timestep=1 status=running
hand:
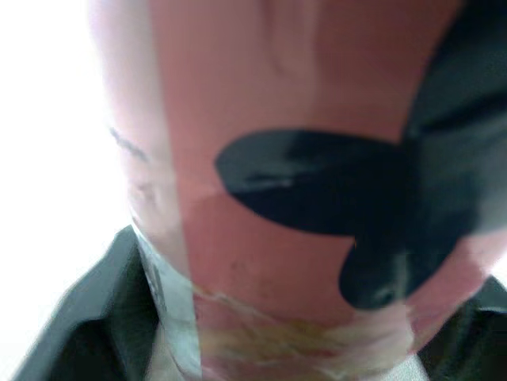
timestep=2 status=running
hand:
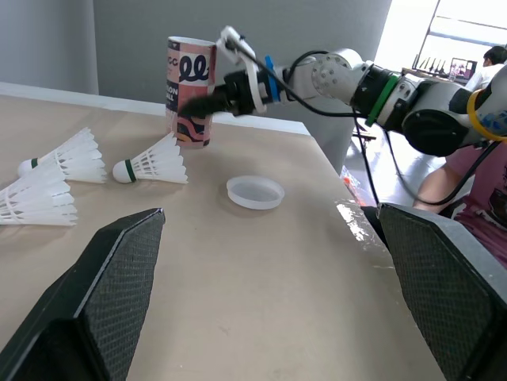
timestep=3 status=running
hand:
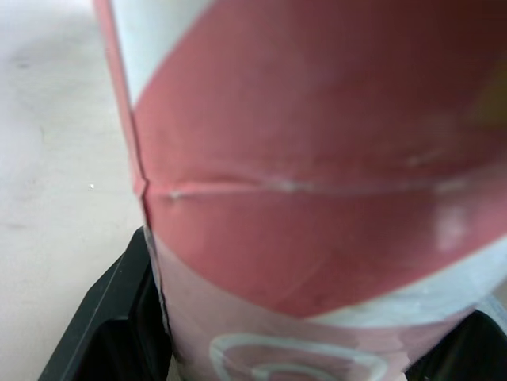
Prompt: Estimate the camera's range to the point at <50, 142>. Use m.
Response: 0.141 m

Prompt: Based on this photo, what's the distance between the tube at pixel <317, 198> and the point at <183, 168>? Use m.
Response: 0.024 m

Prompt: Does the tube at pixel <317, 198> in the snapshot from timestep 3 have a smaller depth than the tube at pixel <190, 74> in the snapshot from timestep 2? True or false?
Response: True

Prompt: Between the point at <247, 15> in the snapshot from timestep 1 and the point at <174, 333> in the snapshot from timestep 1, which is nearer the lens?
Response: The point at <247, 15> in the snapshot from timestep 1

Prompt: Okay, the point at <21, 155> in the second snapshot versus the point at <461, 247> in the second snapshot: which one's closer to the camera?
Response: The point at <461, 247> in the second snapshot

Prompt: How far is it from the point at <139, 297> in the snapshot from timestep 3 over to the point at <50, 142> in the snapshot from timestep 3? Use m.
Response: 0.115 m

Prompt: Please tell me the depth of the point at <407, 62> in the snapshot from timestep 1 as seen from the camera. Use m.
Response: 0.042 m

